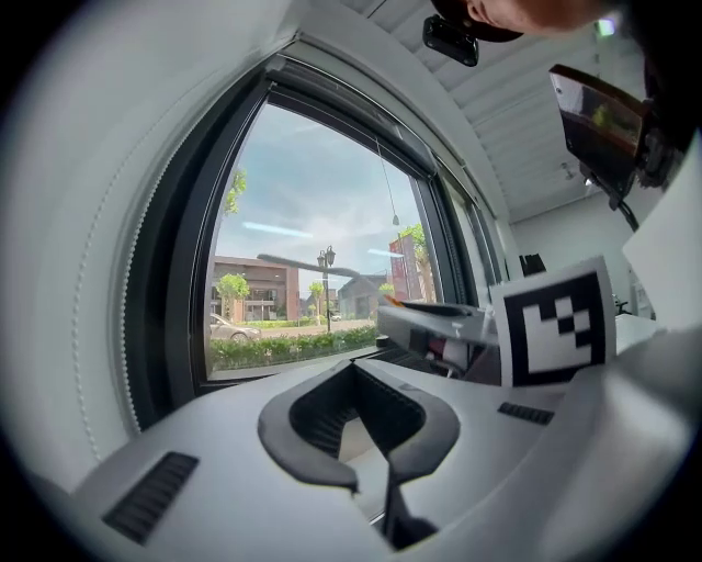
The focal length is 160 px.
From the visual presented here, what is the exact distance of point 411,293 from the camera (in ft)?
1.832

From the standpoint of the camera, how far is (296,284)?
1.106ft

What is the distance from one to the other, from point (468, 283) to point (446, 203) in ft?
1.288

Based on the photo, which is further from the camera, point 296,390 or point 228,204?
point 228,204

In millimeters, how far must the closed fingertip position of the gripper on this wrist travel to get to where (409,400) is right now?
53

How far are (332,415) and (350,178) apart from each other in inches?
22.89

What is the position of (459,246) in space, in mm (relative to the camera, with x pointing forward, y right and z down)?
(649, 475, -147)

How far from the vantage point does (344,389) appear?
0.297 feet

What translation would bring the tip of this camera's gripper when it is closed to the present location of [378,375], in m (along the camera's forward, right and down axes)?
(-0.028, 0.007, -0.001)

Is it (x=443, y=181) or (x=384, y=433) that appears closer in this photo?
(x=384, y=433)

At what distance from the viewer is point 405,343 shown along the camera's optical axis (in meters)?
0.131

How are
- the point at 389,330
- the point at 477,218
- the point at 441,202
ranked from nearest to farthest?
the point at 389,330
the point at 441,202
the point at 477,218

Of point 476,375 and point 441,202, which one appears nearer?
point 476,375

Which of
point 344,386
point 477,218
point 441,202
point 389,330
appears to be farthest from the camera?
point 477,218

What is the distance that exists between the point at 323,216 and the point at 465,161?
1871mm

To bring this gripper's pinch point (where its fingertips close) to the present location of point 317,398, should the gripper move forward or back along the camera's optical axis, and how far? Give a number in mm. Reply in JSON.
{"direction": "back", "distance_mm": 40}

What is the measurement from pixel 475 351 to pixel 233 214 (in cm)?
41.0

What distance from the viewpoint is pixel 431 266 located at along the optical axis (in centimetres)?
67.7

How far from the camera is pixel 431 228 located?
71.8cm

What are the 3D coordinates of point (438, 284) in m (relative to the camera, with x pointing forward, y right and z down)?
(0.674, 0.379, 0.022)

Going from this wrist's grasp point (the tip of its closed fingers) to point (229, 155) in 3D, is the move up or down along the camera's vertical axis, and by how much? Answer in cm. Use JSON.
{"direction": "up", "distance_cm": 26.7}

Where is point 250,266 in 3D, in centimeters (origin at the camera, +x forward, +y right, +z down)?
(29.0, -19.2, -2.6)

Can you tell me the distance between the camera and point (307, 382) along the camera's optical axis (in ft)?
0.243

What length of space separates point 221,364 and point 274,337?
10.5 cm

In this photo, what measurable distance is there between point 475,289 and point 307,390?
0.781 m

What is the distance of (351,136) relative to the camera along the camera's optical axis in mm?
500

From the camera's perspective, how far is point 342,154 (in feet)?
1.612
